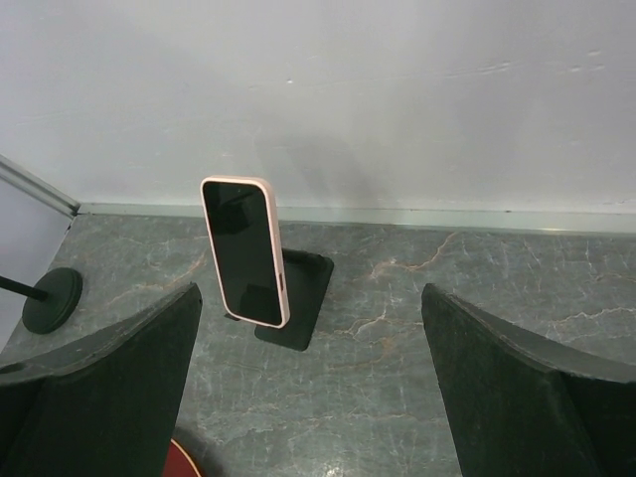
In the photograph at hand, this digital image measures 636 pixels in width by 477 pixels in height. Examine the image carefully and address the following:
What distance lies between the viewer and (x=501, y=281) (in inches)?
15.47

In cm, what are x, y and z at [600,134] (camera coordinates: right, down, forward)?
(23.4, -8.6, 31.6)

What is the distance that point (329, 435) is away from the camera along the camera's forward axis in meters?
0.386

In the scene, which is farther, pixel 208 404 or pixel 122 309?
pixel 122 309

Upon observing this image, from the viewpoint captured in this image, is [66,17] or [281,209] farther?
[281,209]

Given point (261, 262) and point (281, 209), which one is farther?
point (281, 209)

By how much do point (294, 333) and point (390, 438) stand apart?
0.485ft

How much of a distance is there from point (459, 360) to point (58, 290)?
690 millimetres

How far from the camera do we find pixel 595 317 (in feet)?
1.140

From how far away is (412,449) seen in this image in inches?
13.91

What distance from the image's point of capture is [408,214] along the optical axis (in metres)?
0.478

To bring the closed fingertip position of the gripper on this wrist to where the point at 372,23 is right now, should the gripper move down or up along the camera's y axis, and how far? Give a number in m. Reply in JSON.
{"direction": "up", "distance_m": 0.179}

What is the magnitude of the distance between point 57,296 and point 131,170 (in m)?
0.241

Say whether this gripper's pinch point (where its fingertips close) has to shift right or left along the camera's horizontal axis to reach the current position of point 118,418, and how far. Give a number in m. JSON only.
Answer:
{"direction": "left", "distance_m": 0.043}

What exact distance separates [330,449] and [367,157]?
301mm

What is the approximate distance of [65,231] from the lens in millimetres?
789

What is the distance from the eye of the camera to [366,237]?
0.476 meters

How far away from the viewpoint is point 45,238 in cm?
75.7

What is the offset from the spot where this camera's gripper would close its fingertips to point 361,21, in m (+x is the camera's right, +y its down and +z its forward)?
(0.035, -0.181, 0.134)

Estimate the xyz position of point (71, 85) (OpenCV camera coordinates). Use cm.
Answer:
(-28.1, -17.6, 44.1)

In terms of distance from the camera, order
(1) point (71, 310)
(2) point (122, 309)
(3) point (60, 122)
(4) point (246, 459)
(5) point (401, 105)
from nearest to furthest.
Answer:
(5) point (401, 105) < (4) point (246, 459) < (3) point (60, 122) < (2) point (122, 309) < (1) point (71, 310)

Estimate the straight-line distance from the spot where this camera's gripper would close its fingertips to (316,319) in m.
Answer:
0.308

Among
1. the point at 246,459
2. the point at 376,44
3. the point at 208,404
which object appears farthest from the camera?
the point at 208,404

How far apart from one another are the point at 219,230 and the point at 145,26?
0.190 meters

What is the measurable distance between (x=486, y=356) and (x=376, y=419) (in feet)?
1.044

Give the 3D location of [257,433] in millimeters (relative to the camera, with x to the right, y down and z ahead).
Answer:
(-62, 208, 413)

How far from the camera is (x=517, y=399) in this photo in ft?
0.265
